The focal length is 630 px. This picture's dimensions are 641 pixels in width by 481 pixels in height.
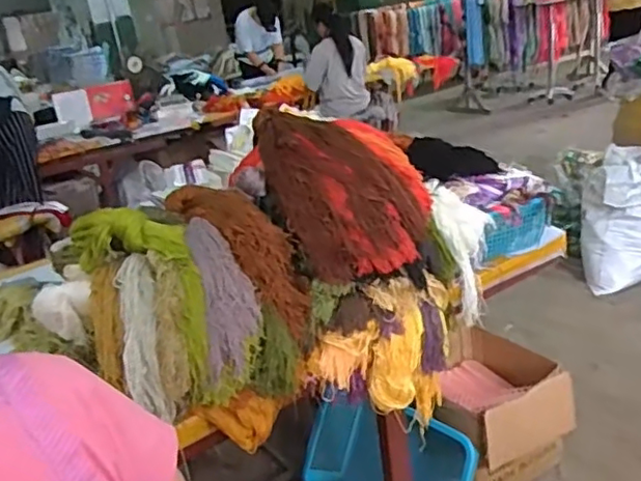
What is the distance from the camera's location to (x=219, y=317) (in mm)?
865

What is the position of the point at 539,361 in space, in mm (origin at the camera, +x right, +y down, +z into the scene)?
(555, 306, 1589)

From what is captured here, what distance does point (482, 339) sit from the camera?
69.61 inches

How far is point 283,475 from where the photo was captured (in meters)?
1.67

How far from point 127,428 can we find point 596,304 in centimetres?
213.4

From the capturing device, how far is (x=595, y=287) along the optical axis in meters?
2.41

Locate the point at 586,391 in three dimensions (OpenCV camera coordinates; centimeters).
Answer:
(81.2, 46.1, 191.7)

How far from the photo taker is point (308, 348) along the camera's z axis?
99.2 centimetres

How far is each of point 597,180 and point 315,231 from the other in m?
1.85

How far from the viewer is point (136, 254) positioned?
951 millimetres

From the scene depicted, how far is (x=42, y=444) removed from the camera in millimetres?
497

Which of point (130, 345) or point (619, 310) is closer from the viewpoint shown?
point (130, 345)

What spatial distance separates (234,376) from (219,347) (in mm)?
52

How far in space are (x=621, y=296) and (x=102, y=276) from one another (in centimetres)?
205.2

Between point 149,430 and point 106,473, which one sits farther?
point 149,430

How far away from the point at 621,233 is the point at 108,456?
226.0 centimetres

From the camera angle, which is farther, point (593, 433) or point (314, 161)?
point (593, 433)

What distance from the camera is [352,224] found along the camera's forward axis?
39.45 inches

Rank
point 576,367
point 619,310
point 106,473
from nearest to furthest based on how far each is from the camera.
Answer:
point 106,473
point 576,367
point 619,310

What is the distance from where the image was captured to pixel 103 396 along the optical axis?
1.899 feet

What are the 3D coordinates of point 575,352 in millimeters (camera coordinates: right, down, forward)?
(835, 369, 2059)

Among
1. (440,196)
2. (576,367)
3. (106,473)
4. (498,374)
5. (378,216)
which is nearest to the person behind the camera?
(106,473)

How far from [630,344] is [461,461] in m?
1.01
